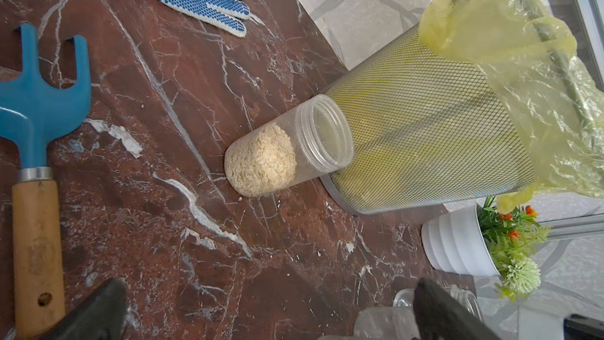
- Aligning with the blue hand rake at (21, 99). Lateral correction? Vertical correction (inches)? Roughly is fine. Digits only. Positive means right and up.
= (-6, 1)
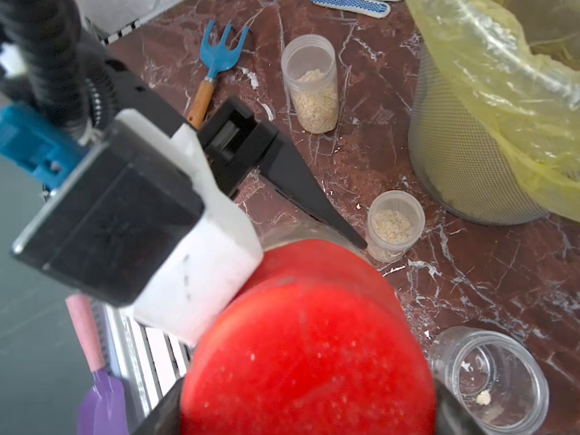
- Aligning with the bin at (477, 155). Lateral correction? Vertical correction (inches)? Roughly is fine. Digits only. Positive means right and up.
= (6, 0)
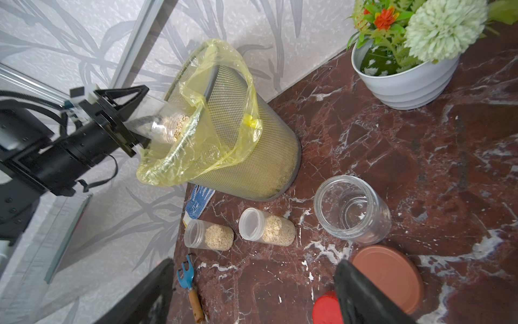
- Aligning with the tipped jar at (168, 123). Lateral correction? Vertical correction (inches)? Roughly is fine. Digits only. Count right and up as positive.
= (-6, 0)
